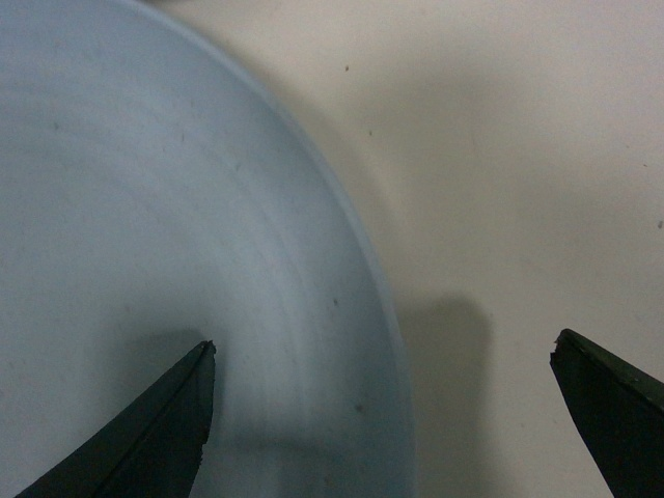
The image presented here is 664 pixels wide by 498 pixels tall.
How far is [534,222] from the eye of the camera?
13.4 centimetres

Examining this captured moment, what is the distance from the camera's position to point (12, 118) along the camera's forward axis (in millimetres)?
118

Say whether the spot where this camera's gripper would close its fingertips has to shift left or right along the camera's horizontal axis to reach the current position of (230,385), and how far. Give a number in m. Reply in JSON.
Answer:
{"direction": "left", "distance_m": 0.034}

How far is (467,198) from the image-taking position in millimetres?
134

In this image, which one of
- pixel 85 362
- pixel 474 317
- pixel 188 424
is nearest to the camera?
pixel 188 424

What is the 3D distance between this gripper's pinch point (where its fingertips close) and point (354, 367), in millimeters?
6

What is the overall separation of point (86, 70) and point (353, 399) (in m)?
0.113

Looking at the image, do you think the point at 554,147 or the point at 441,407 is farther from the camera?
the point at 554,147

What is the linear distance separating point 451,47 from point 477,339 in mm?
103

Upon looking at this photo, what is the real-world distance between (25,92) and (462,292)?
0.463 ft

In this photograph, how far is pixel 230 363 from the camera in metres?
0.107

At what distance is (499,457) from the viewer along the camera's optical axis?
116 millimetres

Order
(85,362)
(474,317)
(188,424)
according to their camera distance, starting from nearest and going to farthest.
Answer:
1. (188,424)
2. (85,362)
3. (474,317)

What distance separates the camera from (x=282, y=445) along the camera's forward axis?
0.332 ft

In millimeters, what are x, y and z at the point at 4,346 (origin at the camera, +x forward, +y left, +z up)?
(105, 84, -24)

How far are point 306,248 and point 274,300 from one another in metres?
0.017

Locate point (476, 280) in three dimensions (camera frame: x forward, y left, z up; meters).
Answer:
(0.128, -0.045, -0.008)

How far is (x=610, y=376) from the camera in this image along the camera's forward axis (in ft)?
0.267

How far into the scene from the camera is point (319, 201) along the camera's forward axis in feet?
0.335

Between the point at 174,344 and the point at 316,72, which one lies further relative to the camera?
the point at 316,72

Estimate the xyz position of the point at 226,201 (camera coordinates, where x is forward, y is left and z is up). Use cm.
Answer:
(11.4, 2.9, 1.4)

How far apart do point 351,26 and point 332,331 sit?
0.359 feet

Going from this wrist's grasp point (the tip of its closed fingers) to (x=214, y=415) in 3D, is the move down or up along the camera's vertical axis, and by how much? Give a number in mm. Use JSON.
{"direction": "down", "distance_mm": 19}

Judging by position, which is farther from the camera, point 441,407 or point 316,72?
point 316,72

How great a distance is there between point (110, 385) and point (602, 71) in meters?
0.191

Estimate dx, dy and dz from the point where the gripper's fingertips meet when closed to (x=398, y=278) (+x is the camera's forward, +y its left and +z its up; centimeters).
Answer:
(2.5, -1.2, 1.5)

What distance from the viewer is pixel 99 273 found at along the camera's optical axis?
0.361 ft
